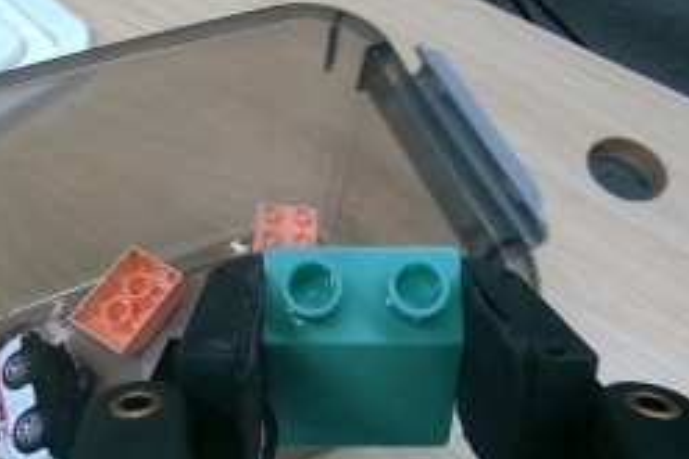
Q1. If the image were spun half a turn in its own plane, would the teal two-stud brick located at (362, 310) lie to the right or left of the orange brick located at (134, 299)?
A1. left

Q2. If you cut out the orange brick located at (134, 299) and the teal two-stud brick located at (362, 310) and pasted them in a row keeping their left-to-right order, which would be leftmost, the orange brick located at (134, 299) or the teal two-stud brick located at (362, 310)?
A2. the orange brick

